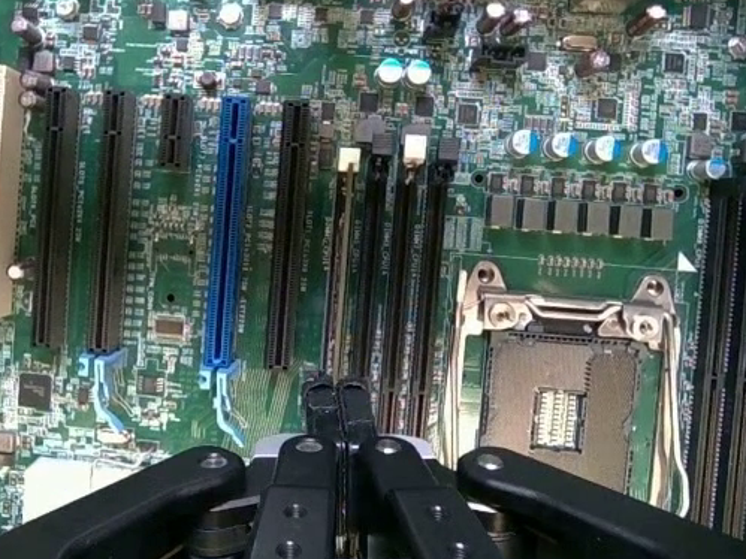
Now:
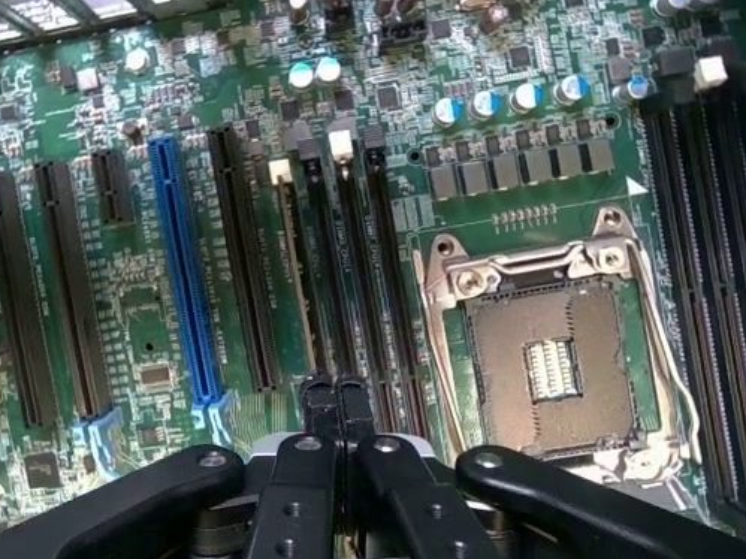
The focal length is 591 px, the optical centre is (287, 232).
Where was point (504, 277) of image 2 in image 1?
[535, 318]
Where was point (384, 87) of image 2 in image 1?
[467, 103]
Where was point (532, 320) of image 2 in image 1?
[552, 367]
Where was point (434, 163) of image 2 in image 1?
[496, 190]
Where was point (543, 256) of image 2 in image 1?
[579, 307]
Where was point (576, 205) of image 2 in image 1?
[623, 266]
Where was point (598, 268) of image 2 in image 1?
[629, 333]
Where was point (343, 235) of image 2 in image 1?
[389, 237]
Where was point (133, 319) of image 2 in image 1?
[162, 266]
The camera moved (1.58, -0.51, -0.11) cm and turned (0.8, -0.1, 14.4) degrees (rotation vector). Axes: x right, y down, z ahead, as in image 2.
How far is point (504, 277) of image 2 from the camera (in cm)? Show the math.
Same point in image 1: (535, 318)
Lens distortion: small
Without the rotation = (535, 318) rotated by (-0.8, 0.1, -14.4) degrees = (551, 262)
Parallax in x = 551 - 504 = 47 px
Pixels from centre = 551 - 287 = 264 px
Depth = (focal length · move right - pixels from centre · move ahead) / parallax = (591 · 1.58 - 264 · (-0.11)) / 47 = (933.78 - (-29.04)) / 47 = 962.82 / 47 = 20.5 cm
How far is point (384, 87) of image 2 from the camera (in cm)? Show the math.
Same point in image 1: (467, 103)
Lens distortion: small
Without the rotation = (467, 103) rotated by (-0.8, 0.1, -14.4) degrees = (431, 71)
Parallax in x = 431 - 384 = 47 px
Pixels from centre = 431 - 287 = 144 px
Depth = (focal length · move right - pixels from centre · move ahead) / parallax = (591 · 1.58 - 144 · (-0.11)) / 47 = (933.78 - (-15.84)) / 47 = 949.62 / 47 = 20.2 cm
